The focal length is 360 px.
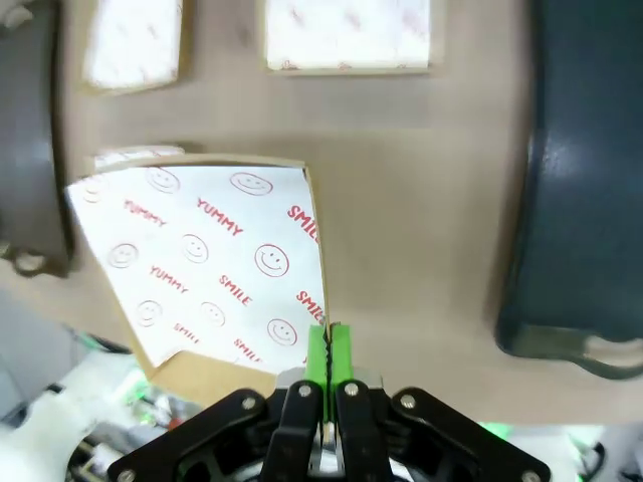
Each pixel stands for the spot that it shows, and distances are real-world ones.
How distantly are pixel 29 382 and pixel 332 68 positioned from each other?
11.597ft

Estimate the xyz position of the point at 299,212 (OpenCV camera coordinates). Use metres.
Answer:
(-0.009, -0.015, 0.143)

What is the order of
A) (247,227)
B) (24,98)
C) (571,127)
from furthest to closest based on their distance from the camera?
1. (24,98)
2. (571,127)
3. (247,227)

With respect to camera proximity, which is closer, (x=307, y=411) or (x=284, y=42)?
(x=307, y=411)

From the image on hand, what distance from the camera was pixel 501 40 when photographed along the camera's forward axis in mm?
215

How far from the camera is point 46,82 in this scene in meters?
0.33

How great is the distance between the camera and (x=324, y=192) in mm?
295

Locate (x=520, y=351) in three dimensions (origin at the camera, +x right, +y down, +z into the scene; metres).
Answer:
(0.167, 0.086, 0.269)

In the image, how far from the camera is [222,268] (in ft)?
0.54

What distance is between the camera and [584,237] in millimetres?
242

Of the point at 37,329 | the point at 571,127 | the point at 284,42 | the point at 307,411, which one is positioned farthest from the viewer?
the point at 37,329

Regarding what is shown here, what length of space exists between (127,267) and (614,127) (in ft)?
1.14

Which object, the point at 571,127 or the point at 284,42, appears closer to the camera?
the point at 571,127

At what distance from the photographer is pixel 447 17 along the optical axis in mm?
220

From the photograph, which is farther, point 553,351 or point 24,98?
point 24,98

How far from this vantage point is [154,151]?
0.32 meters

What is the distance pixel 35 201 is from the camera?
1.314ft

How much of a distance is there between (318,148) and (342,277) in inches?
4.42

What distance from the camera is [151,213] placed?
15.8 centimetres

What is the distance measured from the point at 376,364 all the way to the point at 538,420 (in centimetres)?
19.4

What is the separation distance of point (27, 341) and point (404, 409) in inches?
119.35

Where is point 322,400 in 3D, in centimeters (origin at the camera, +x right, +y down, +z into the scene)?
(0.0, 4.4, 10.1)

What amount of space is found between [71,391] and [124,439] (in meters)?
0.43
